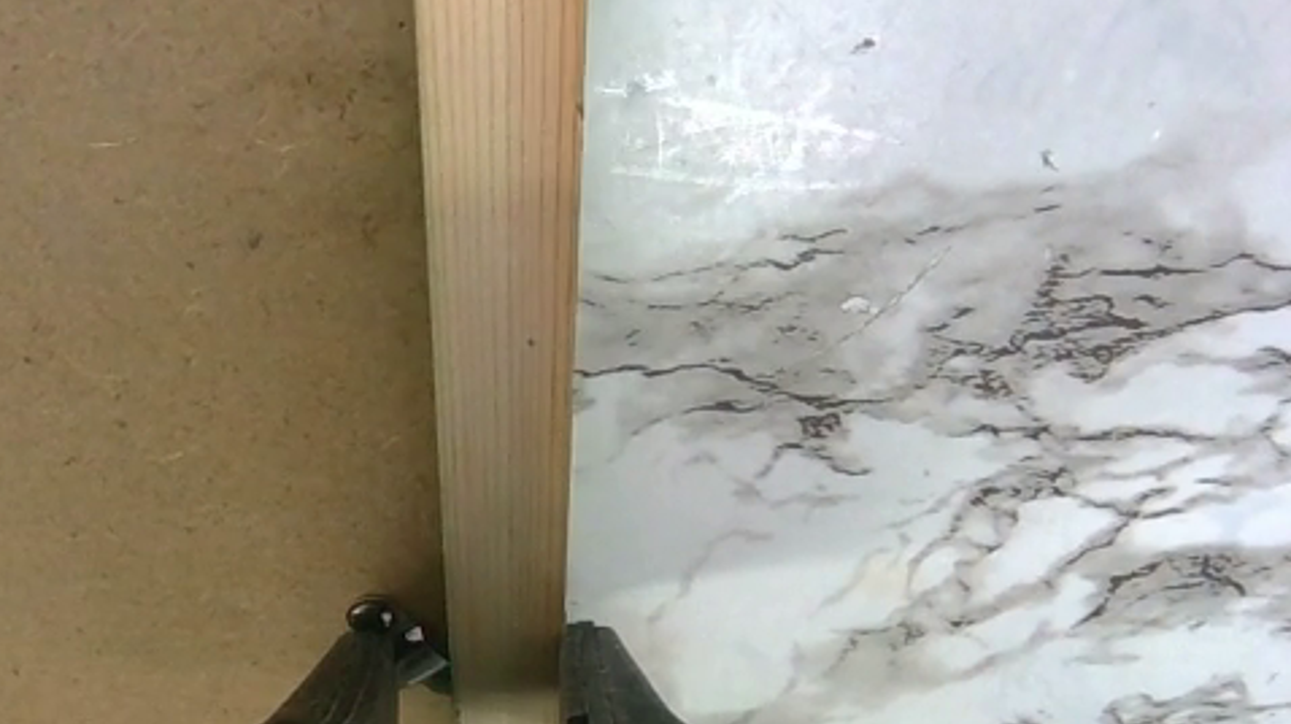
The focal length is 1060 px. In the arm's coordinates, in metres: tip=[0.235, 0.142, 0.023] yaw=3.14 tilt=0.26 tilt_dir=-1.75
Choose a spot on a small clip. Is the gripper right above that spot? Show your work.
Small clip: at (390, 625)
Where the gripper would land: (482, 653)
Gap right in the picture ≈ -0.012 m
Gap up in the picture ≈ 0.006 m
Picture right, in the arm's axes = (cos(yaw), sin(yaw)) = (cos(3.14), sin(3.14)) = (-1.000, 0.002)
Picture up, in the arm's axes = (-sin(yaw), cos(yaw)) = (-0.002, -1.000)
Move = gap right × picture right + gap up × picture up = -0.012 × (-1.000, 0.002) + 0.006 × (-0.002, -1.000) = (0.012, -0.006) m
Goal = tip + move = (0.235, 0.142) + (0.012, -0.006) = (0.247, 0.136) m
Length of the move = √(0.012² + (-0.006)²) = 0.013 m
Lined up (within 0.02 m)? 0.013 < 0.02, so yes
